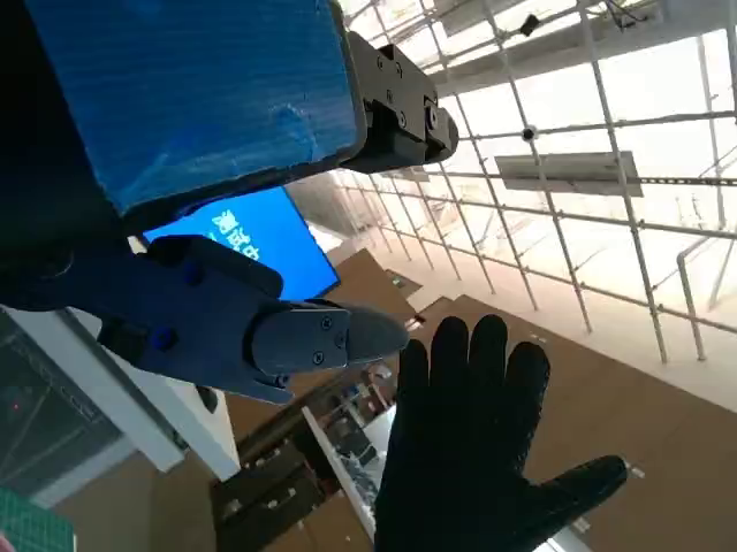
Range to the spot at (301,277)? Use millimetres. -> Roughly 1252 mm from the viewpoint.
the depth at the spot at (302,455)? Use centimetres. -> 308.0 cm.
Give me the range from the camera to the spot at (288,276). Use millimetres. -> Approximately 1234 mm.
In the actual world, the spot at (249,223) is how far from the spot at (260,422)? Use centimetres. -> Just about 266.3 cm.
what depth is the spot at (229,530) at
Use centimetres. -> Depth: 272.5 cm.
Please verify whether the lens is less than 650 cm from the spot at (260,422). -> yes
